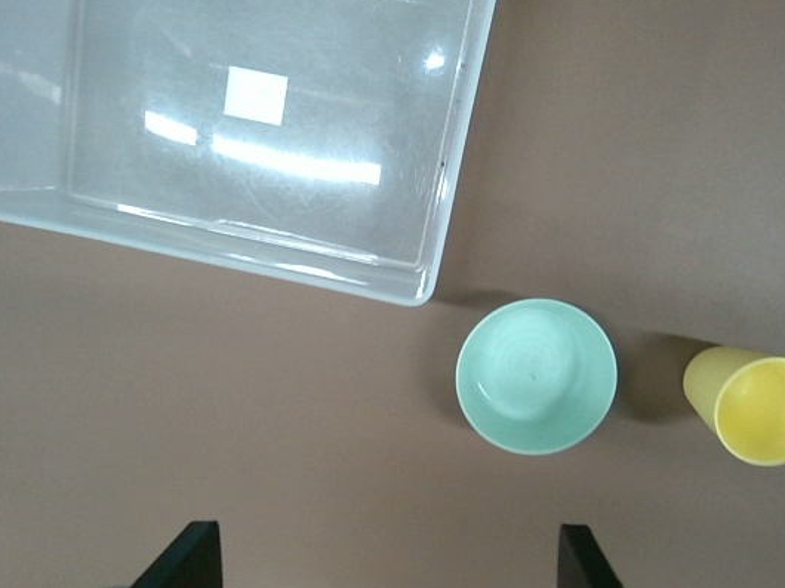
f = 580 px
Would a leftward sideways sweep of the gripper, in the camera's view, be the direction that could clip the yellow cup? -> no
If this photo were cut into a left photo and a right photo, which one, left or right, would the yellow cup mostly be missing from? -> left
